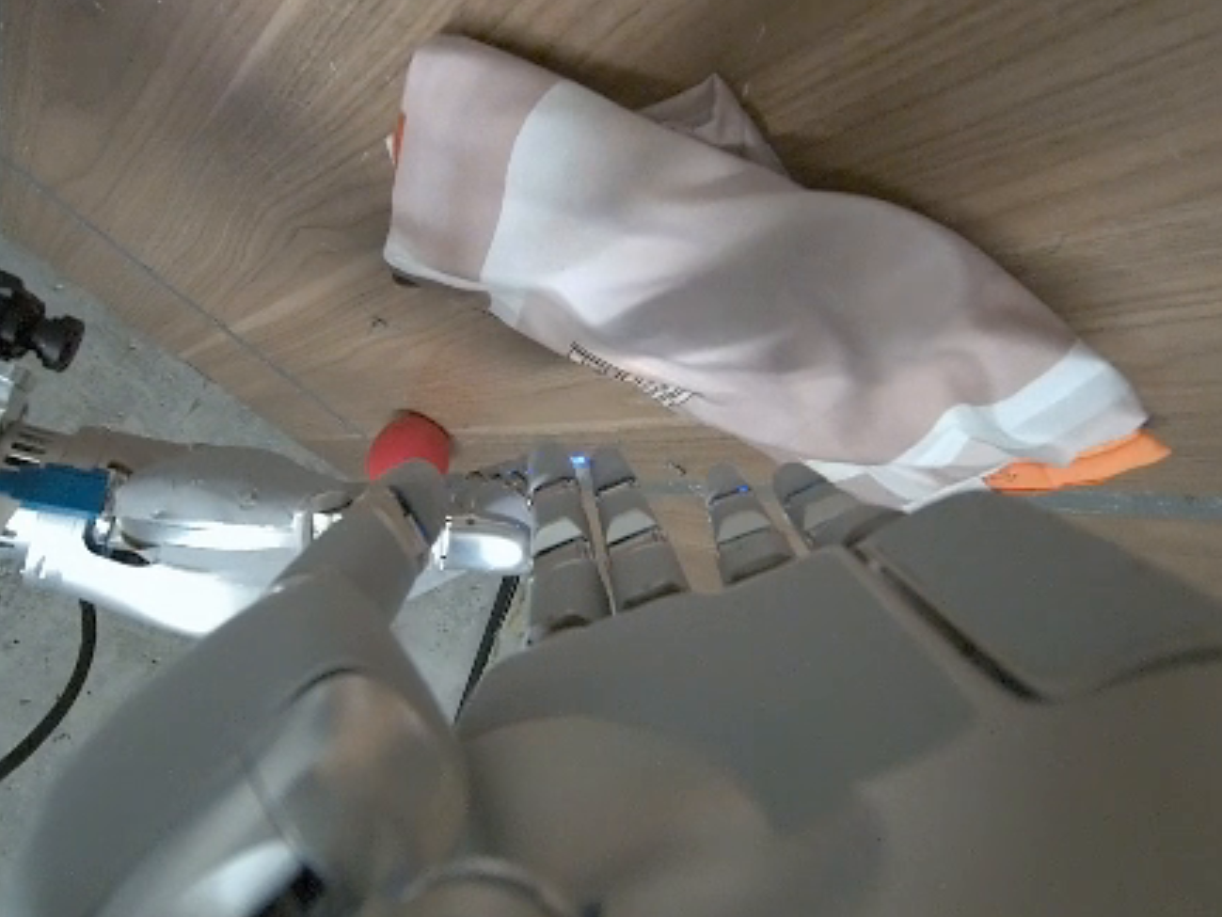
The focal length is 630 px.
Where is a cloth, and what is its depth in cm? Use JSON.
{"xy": [794, 308], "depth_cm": 23.8}
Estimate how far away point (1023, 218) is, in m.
0.212
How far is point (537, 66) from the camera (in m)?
0.234
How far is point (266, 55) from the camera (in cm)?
30.1
